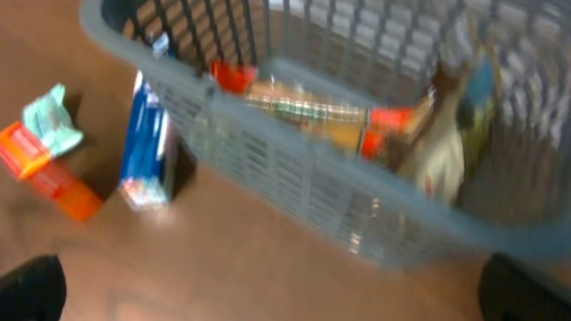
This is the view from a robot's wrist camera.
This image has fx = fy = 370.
the spot at (520, 251) observed depth	0.212 m.
the spot at (184, 152) vs the spot at (383, 201) closest	The spot at (383, 201).
straight-line distance the spot at (184, 152) to the spot at (520, 251)	0.457 m.
the spot at (448, 17) depth from viewpoint	0.412 m.
lens-to-spot at (568, 154) distance	0.262 m.
